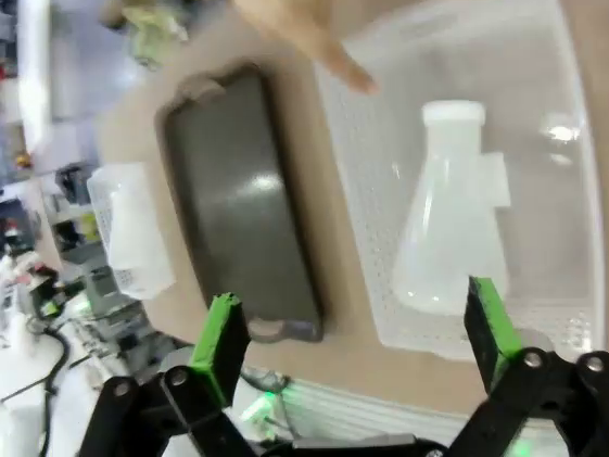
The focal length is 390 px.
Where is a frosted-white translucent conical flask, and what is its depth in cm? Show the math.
Pixel: (449, 239)
Edges: (449, 314), (454, 101)
Apparent size = √((454 − 449)² + (314 − 101)²) = 213 px
Real size ≈ 17.4 cm
Depth = focal length × real size ÷ apparent size = 390 × 17.4 ÷ 213 = 31.9 cm
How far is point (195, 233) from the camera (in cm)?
64.9
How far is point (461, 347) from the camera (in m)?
0.340
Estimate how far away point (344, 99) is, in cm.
35.1
